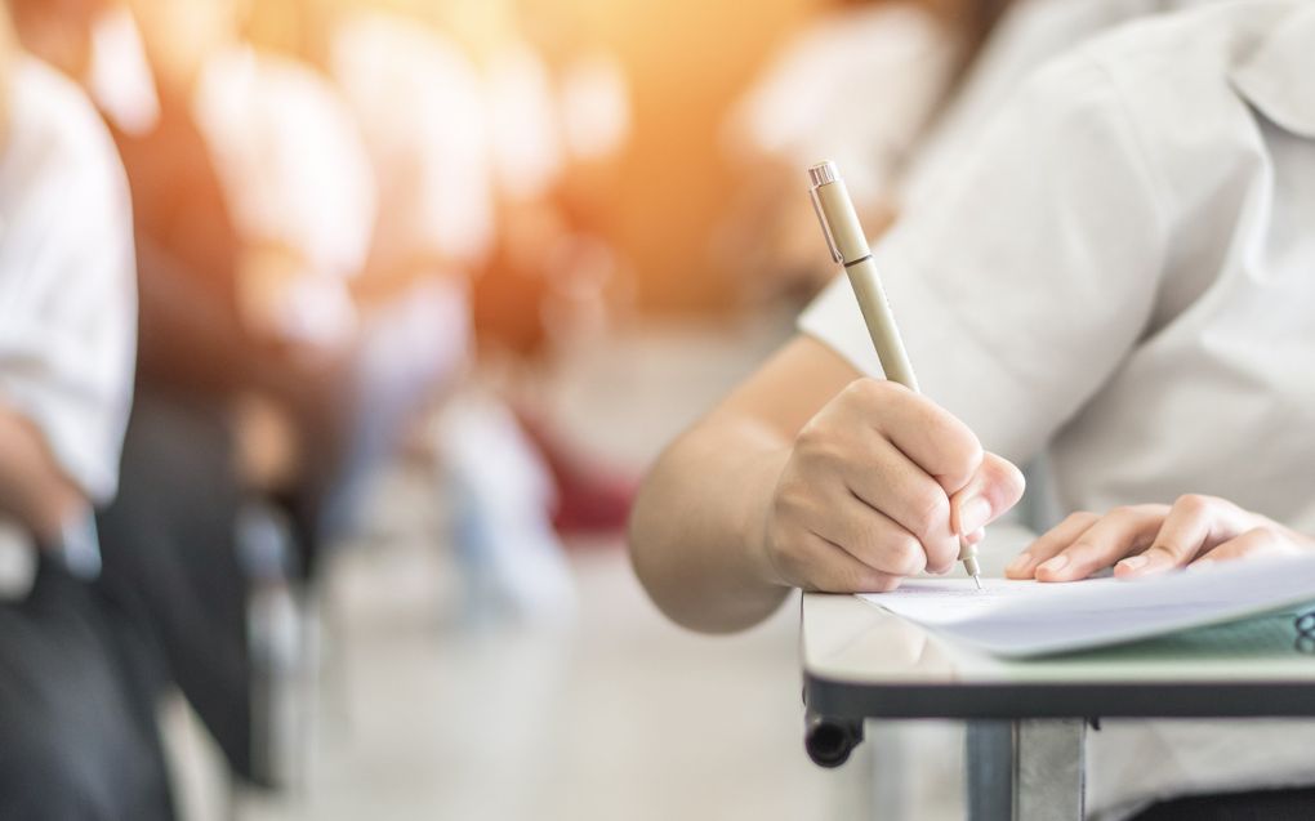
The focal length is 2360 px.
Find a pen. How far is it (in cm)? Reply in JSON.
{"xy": [868, 295], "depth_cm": 74.9}
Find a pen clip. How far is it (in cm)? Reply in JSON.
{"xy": [827, 227], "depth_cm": 73.9}
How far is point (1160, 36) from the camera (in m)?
0.879
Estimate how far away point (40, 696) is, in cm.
109.0
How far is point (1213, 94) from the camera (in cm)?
86.2
